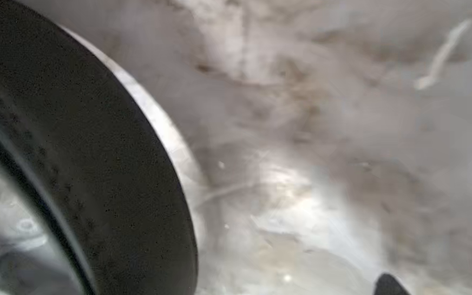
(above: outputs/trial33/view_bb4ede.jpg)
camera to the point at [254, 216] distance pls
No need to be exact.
12 cm
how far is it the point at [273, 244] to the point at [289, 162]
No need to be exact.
3 cm
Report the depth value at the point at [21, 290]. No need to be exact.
16 cm
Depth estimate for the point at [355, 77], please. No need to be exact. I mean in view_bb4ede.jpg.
9 cm
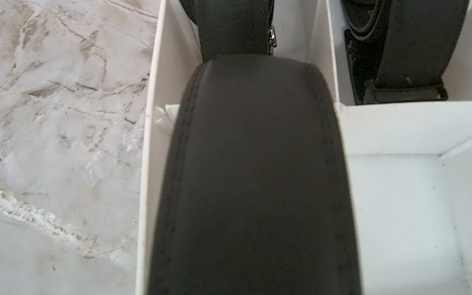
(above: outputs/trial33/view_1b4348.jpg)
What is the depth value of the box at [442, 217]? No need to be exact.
21 cm
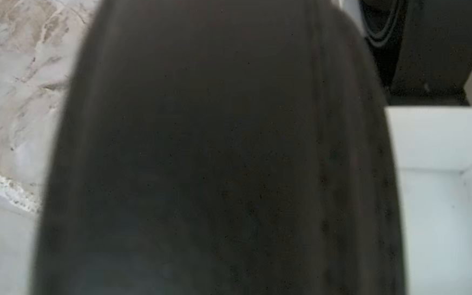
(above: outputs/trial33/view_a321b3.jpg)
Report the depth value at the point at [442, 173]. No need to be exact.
20 cm
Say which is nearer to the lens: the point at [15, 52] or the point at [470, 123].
the point at [470, 123]
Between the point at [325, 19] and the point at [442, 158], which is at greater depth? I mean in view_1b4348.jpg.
the point at [442, 158]
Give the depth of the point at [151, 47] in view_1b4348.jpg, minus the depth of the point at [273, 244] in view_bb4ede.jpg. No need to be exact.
14 cm
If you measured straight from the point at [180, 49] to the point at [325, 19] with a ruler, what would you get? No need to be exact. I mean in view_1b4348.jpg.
7 cm
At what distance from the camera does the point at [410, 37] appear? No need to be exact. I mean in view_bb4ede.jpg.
8 cm
